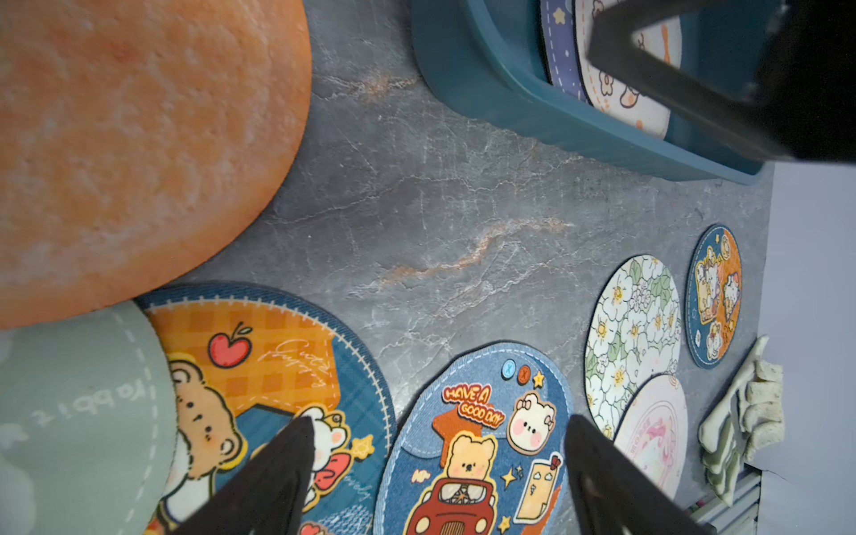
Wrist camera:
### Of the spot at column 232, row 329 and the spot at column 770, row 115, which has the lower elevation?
spot at column 232, row 329

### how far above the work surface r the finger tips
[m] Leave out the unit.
0.085

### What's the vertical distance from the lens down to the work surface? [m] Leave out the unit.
0.165

